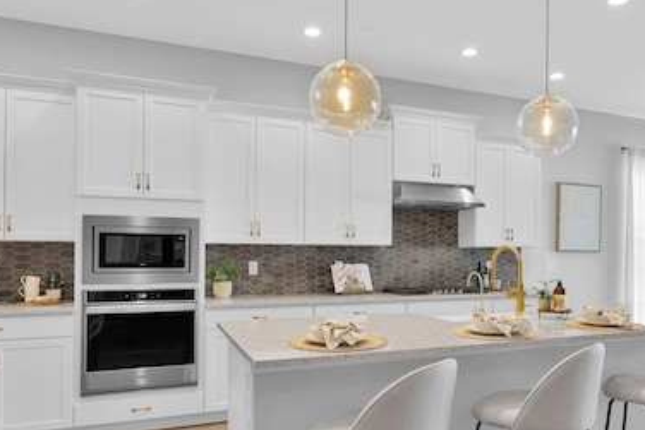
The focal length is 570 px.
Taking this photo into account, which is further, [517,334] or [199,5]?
[199,5]

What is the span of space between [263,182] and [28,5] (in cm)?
189

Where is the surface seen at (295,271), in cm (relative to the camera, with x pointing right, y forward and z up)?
(-21, 489, -49)

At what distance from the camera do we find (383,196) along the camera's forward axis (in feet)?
15.9

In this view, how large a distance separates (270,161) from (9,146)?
1.71m

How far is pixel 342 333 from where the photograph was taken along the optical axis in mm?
2012

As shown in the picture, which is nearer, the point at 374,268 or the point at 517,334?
the point at 517,334

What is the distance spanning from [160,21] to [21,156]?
1302 millimetres

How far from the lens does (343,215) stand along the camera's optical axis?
15.5 feet

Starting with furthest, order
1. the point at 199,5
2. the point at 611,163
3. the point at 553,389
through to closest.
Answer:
the point at 611,163
the point at 199,5
the point at 553,389

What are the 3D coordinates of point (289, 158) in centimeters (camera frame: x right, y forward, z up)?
(-25, 458, 44)

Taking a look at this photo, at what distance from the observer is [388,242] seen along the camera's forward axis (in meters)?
4.83

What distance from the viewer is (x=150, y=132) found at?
13.4 ft

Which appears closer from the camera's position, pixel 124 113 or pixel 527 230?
pixel 124 113

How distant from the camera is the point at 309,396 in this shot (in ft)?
7.30

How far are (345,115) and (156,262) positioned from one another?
209cm

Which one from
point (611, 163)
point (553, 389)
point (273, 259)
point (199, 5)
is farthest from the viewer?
point (611, 163)

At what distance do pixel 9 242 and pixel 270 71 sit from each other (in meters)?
2.34

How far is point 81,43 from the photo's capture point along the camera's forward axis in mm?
4434

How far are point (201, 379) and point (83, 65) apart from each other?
7.99 ft

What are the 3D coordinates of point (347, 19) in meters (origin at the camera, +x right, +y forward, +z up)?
(0.18, 3.85, 1.29)

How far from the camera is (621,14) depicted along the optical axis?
12.1ft

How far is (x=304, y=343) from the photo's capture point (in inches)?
82.0
